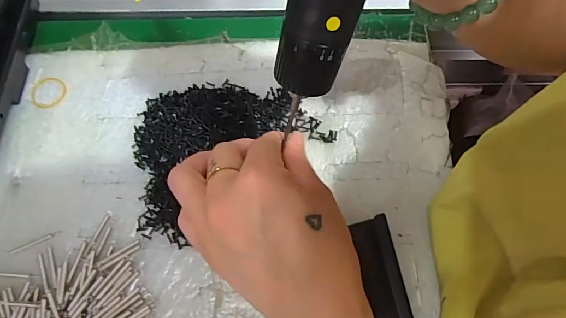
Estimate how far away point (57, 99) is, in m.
0.322
